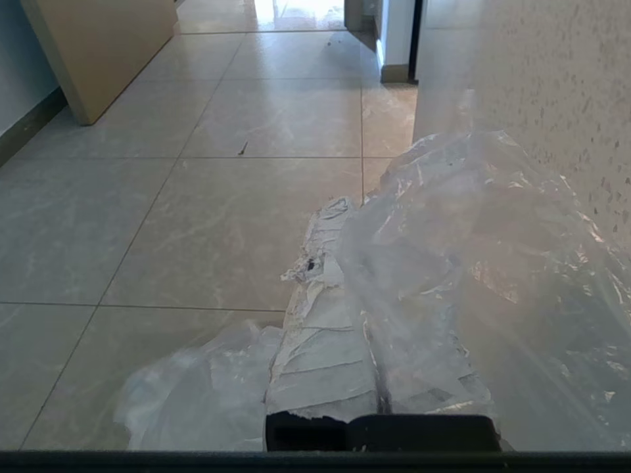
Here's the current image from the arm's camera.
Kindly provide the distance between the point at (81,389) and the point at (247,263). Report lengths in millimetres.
434 millimetres
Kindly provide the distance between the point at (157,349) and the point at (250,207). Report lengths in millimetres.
478 millimetres
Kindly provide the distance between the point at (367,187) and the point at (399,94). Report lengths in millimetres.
633 millimetres
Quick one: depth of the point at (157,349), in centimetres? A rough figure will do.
89 centimetres
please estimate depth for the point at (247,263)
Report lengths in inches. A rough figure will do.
42 inches
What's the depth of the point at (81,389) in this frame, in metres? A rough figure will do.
0.83 metres
